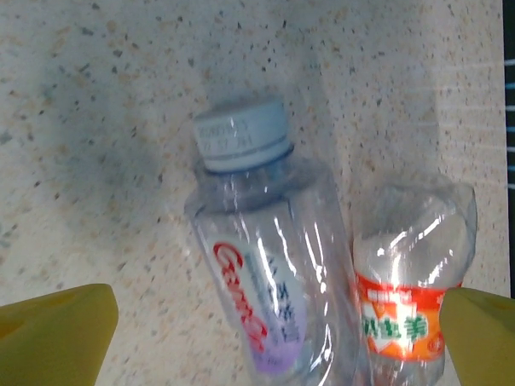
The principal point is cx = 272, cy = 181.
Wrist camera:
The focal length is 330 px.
[request] How far is the blue-labelled bottle from the fingertips along the camera's axes (x right, y down, z forward)? Express x, y, z in cm as the signed offset from the fingertips to it.
[reply] (-0.5, -2.6, 0.9)
